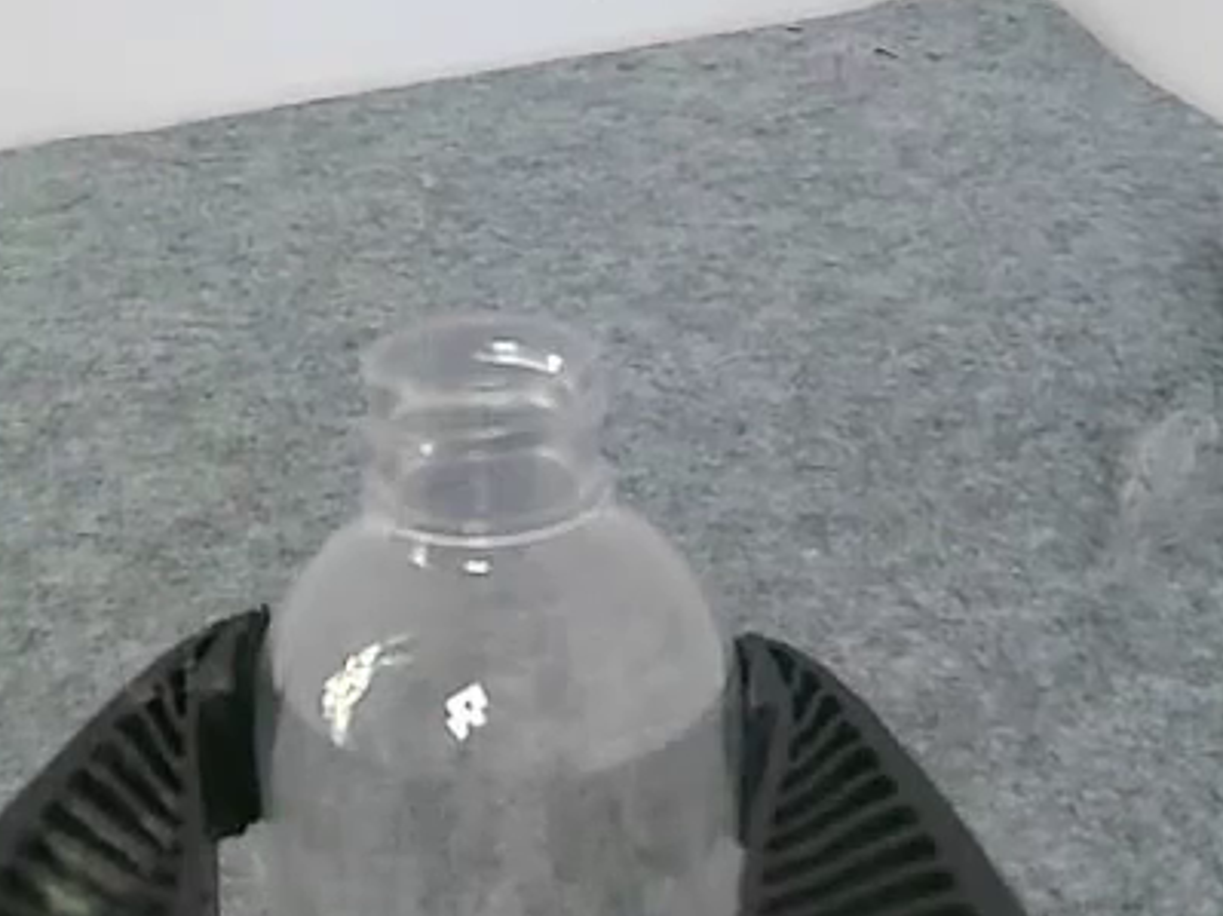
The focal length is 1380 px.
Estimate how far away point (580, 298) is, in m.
0.378
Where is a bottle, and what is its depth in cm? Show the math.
Location: (501, 706)
Edges: (262, 716), (734, 716)
Size in the image = 734 - 262 = 472 px
Physical size: about 4.1 cm
Distance from the camera = focal length * physical size / size in the image = 1380 * 4.1 / 472 = 12.0 cm
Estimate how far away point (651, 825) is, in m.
0.119
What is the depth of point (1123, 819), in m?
0.258
